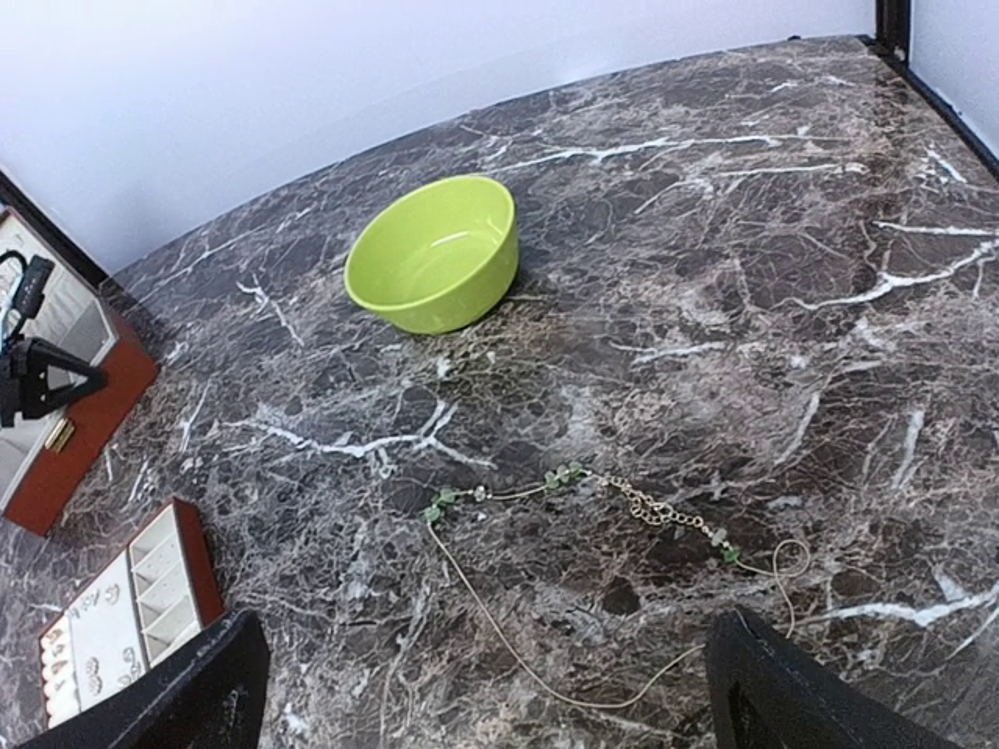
Along the direction of approach, how far does the lime-green plastic bowl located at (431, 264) lie ahead of the tips? No need to be exact. Answer in a sentence.
Looking down the gripper's axis, the fingertips are behind the lime-green plastic bowl by 29 centimetres.

Should the hand be moved left or right to match up with the lime-green plastic bowl? Answer in a sentence.
Relative to my fingers, the lime-green plastic bowl is on my left.

